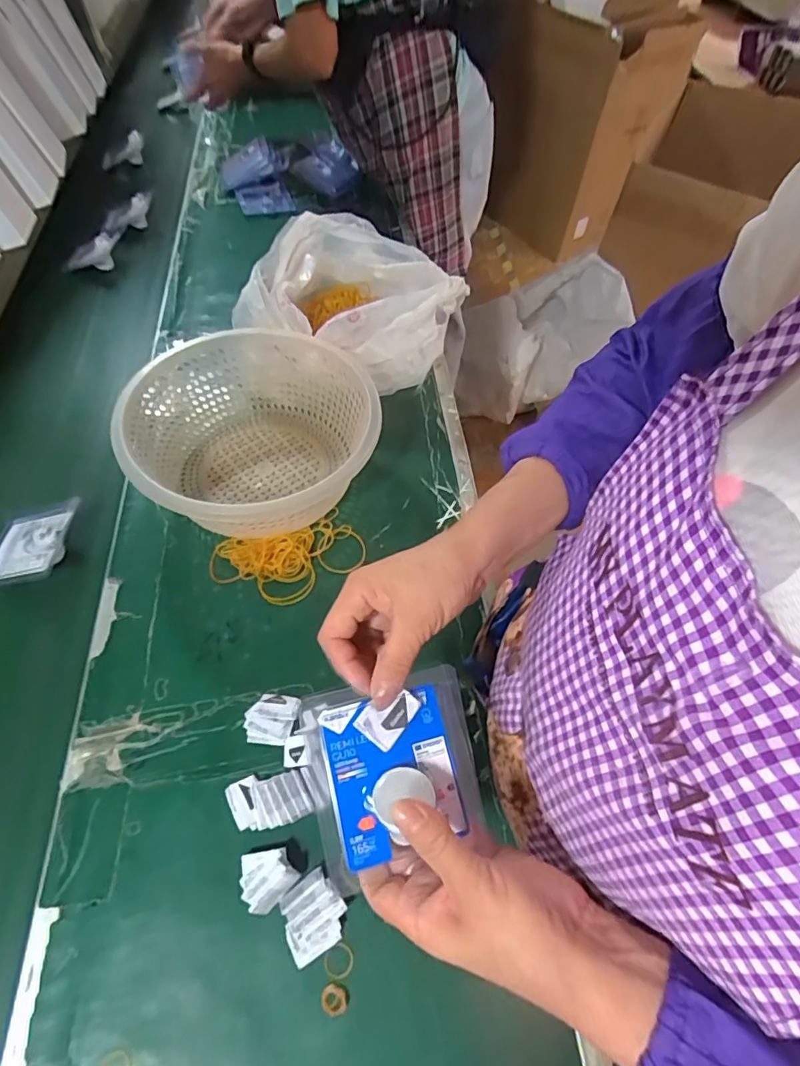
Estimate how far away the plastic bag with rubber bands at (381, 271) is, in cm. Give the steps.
Endpoints: (253, 265), (460, 361)
Real size ≈ 31.1 cm
Apparent size = √((460 − 253)² + (361 − 265)²) = 228 px
Focal length ≈ 530 px
Depth = focal length × real size ÷ apparent size = 530 × 31.1 ÷ 228 = 72.3 cm
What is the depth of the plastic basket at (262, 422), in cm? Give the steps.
Endpoints: (109, 428), (382, 427)
Real size ≈ 31.1 cm
Apparent size = √((382 − 109)² + (428 − 427)²) = 273 px
Depth = focal length × real size ÷ apparent size = 530 × 31.1 ÷ 273 = 60.4 cm
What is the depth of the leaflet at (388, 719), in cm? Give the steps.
Endpoints: (409, 691), (370, 742)
Real size ≈ 3.9 cm
Apparent size = √((409 − 370)² + (742 − 691)²) = 64 px
Depth = focal length × real size ÷ apparent size = 530 × 3.9 ÷ 64 = 32.3 cm
